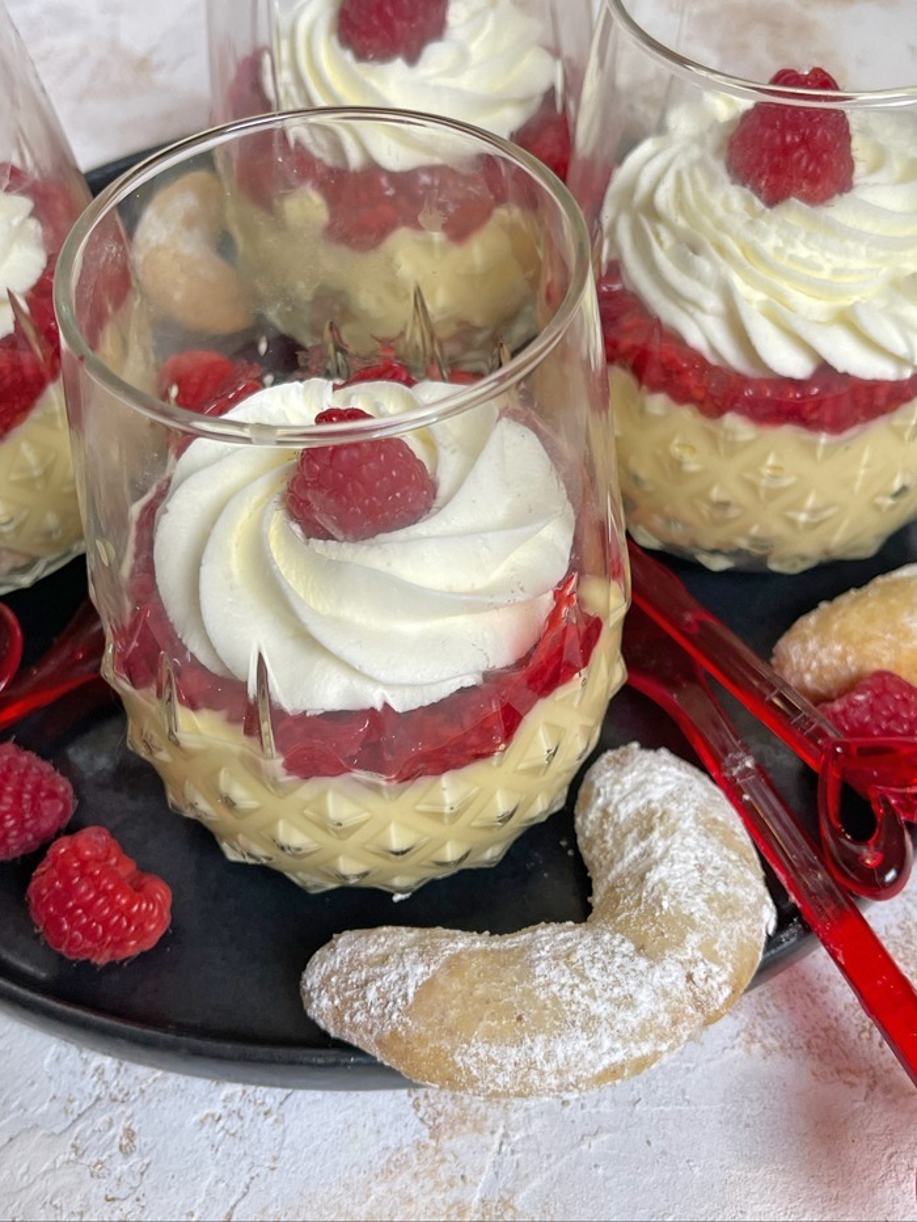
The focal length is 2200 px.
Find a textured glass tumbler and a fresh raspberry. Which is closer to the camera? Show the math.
Textured glass tumbler: at (350, 489), depth ~ 29.6 cm
Fresh raspberry: at (97, 900), depth ~ 32.8 cm
Compare the depths: 29.6 < 32.8
Closer to the camera: textured glass tumbler
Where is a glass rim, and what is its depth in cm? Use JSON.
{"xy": [345, 428], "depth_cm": 27.7}
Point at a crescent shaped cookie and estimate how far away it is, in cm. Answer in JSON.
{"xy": [569, 968], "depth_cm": 31.2}
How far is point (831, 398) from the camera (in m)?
0.34
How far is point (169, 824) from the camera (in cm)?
35.0
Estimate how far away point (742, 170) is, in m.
0.34
